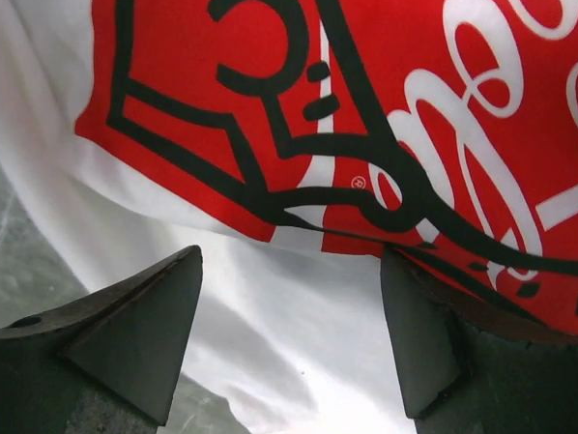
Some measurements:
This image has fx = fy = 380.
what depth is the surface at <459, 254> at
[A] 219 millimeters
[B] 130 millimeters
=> B
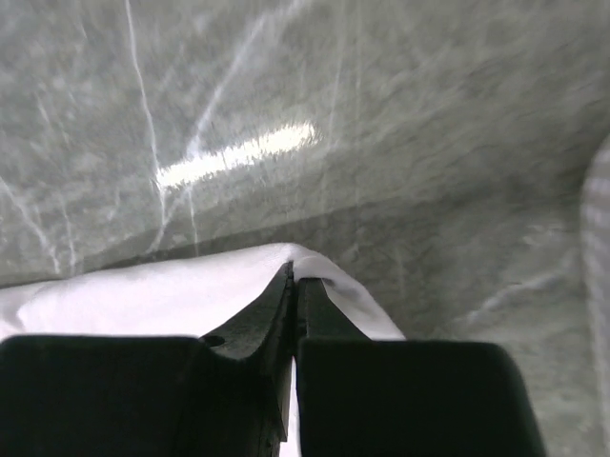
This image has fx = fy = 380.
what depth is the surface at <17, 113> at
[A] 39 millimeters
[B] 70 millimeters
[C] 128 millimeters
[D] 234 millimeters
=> D
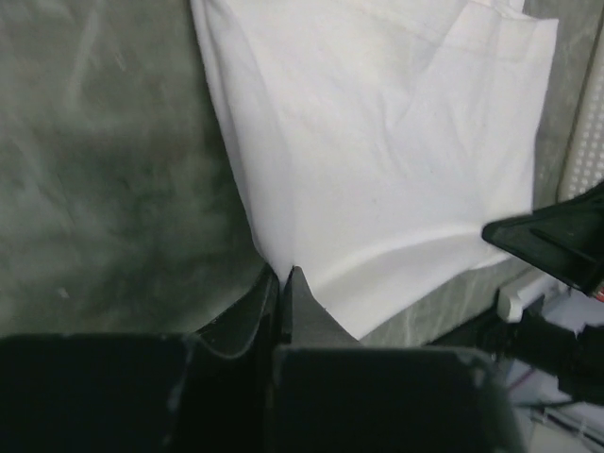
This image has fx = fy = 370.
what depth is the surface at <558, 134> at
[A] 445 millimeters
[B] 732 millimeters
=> A
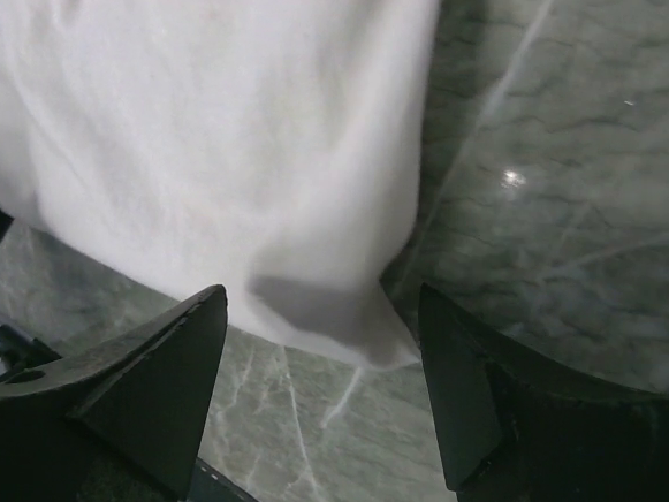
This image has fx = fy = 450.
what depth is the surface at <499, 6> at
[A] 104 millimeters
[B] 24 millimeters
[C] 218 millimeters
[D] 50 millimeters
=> A
